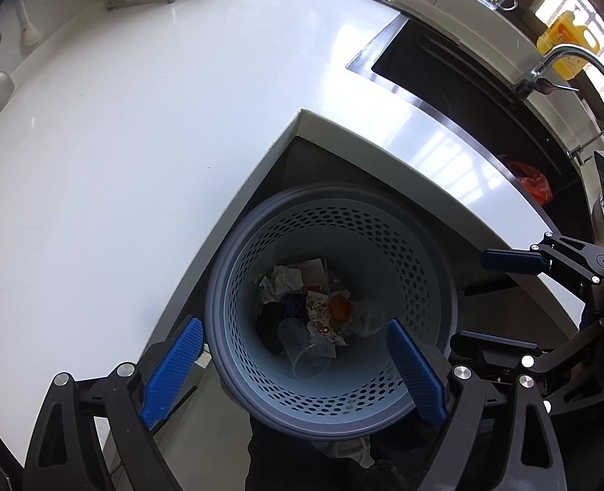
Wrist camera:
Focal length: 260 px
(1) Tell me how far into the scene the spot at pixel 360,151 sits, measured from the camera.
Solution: About 212mm.
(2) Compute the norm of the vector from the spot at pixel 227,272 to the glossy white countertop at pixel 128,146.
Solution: About 141mm.
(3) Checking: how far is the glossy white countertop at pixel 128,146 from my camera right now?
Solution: About 161mm.
